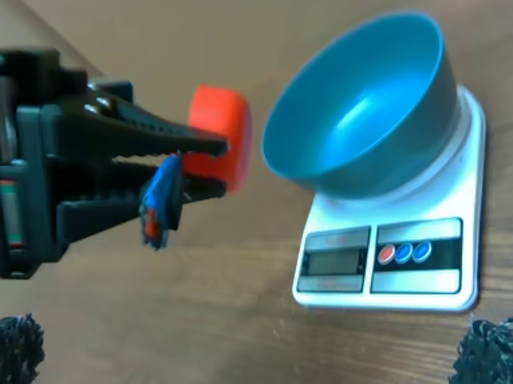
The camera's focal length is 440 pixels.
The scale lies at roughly 33cm from the camera.
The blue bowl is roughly 15cm across.
